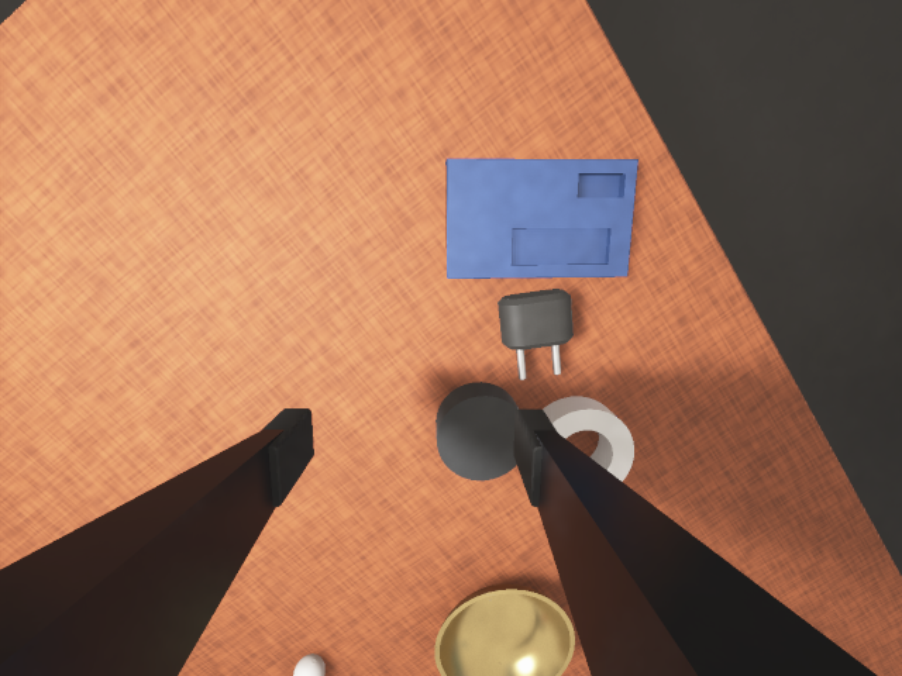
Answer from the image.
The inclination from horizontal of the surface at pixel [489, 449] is 0°.
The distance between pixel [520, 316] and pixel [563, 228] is 5 centimeters.
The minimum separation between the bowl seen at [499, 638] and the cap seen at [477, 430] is 7 centimeters.
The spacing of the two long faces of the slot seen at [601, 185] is 1 centimeter.
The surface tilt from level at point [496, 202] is 0°.
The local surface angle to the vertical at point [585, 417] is 88°.
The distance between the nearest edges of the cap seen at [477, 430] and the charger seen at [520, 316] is 1 centimeter.
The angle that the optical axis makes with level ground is 76°.
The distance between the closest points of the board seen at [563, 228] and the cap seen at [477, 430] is 6 centimeters.
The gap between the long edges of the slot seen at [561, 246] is 2 centimeters.
